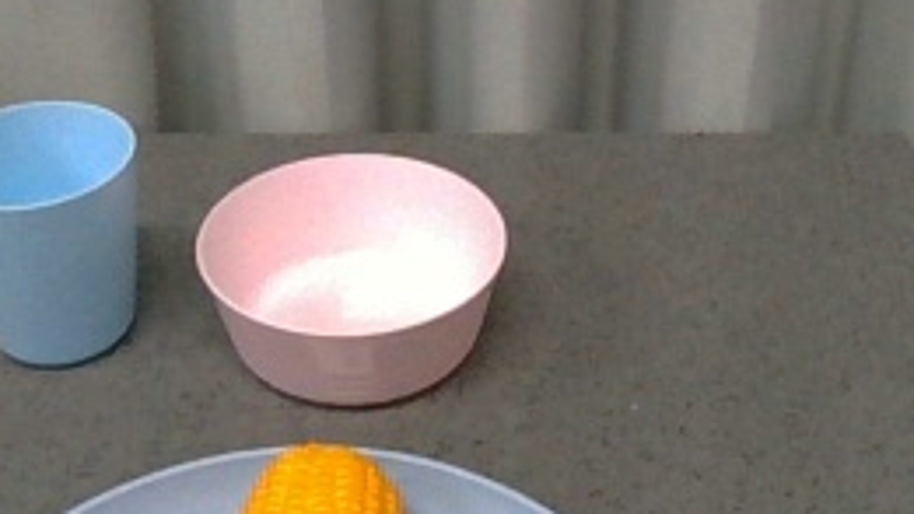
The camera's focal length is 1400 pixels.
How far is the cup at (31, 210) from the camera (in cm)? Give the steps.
Physical size ≈ 10.3 cm
Endpoints: (31, 103), (31, 361)
Size in pixels = 361 − 103 = 258 px
Depth = focal length × physical size / size in pixels = 1400 × 10.3 / 258 = 55.9 cm
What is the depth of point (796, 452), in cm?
50.1
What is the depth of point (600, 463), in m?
0.499
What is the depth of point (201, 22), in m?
0.713
